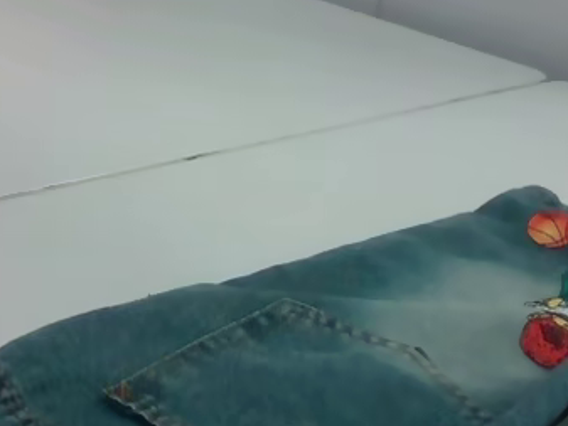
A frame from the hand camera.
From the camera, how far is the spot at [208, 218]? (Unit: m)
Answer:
Approximately 0.573 meters.
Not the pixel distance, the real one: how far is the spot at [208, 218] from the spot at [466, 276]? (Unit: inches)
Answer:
Approximately 5.6 inches.
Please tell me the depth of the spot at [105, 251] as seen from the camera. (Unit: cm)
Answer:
Approximately 51.2 centimeters.
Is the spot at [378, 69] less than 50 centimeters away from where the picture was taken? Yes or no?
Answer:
No.
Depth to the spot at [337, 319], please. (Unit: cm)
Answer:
Approximately 47.0 centimeters.
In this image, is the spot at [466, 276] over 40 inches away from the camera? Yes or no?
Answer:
No.
